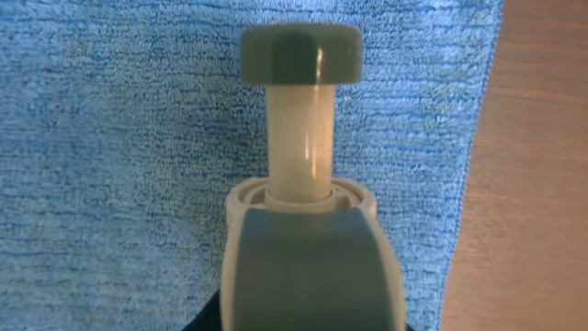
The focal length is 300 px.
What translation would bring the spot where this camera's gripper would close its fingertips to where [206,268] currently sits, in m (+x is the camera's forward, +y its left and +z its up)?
(0.050, 0.040, -0.015)

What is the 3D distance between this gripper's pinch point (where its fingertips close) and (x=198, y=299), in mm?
74

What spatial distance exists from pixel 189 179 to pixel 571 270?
191 mm

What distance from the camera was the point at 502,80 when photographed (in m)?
0.14

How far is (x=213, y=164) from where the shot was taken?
14.0 cm

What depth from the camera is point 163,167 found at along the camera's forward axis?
140mm

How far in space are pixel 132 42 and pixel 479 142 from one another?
16.6 centimetres

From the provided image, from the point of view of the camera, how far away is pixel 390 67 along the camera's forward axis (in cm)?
13.1

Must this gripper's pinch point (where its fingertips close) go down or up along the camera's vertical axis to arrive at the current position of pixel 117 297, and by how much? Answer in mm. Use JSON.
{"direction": "down", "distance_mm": 30}

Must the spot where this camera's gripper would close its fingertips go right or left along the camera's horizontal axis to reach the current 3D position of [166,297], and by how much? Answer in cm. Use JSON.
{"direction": "left", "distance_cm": 6.1}

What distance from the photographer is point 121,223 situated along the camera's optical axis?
0.14 m

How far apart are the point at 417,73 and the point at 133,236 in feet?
0.50

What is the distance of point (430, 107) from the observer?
0.13 meters

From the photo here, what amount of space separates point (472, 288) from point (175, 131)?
0.539 feet

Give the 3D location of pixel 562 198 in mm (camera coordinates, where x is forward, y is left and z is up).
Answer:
(141, -131, -15)

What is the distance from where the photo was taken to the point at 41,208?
0.472 feet

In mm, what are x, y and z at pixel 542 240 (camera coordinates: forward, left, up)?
(144, -124, -36)

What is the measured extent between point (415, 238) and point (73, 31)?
0.18 meters

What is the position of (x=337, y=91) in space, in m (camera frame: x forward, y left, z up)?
(0.135, -0.023, 0.034)

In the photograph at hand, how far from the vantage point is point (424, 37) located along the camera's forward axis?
128 mm

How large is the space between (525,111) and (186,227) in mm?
169

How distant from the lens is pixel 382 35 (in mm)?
129
